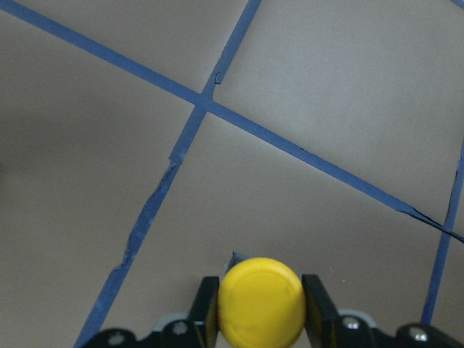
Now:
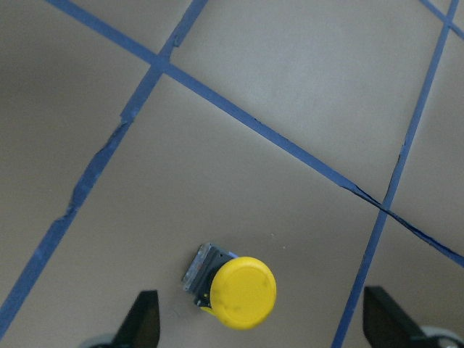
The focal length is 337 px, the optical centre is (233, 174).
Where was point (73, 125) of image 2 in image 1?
[125, 173]
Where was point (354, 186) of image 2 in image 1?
[411, 209]
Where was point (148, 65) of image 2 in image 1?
[193, 105]
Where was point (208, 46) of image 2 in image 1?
[249, 79]
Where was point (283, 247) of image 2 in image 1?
[343, 281]
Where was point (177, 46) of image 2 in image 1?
[219, 83]
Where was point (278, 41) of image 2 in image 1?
[318, 67]
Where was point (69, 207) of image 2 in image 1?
[126, 255]
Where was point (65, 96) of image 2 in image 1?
[115, 145]
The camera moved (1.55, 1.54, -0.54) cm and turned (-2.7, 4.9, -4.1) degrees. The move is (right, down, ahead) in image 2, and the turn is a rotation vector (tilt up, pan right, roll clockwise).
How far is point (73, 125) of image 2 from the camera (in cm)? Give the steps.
Match in image 1: (125, 173)
Lens distortion: small
Without the rotation = (125, 173) rotated by (2.7, -4.9, 4.1) degrees = (93, 148)
Parallax in y = 148 - 125 = 23 px
Pixels from centre = 148 - 174 = -26 px
Depth = (focal length × move down - pixels from centre × move ahead) / parallax = (337 × 1.54 - (-26) × (-0.54)) / 23 = (518.98 - 14.04) / 23 = 504.94 / 23 = 22.0 cm
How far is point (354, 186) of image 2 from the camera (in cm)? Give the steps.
Match in image 1: (411, 209)
Lens distortion: small
Without the rotation = (411, 209) rotated by (2.7, -4.9, 4.1) degrees = (373, 203)
Parallax in x = 373 - 354 = 19 px
Pixels from centre = 373 - 233 = 140 px
Depth = (focal length × move right - pixels from centre × move ahead) / parallax = (337 × 1.55 - 140 × (-0.54)) / 19 = (522.35 - (-75.6)) / 19 = 597.95 / 19 = 31.5 cm
